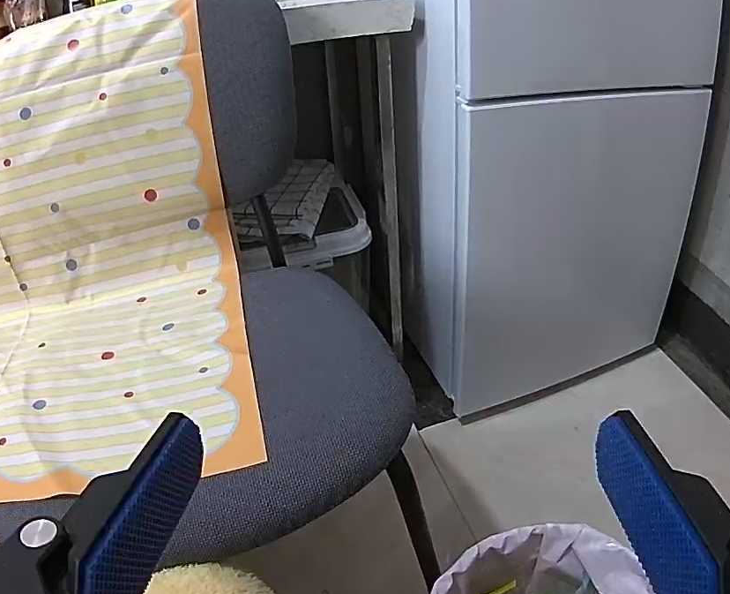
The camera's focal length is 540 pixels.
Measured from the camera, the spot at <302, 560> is 32 in away.
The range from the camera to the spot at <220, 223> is 26 in.
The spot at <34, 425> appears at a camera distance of 18 in.
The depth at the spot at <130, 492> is 3 in.
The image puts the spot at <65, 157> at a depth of 22 in.
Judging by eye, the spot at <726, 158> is 34 in from the camera.
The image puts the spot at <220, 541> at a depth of 15 in.
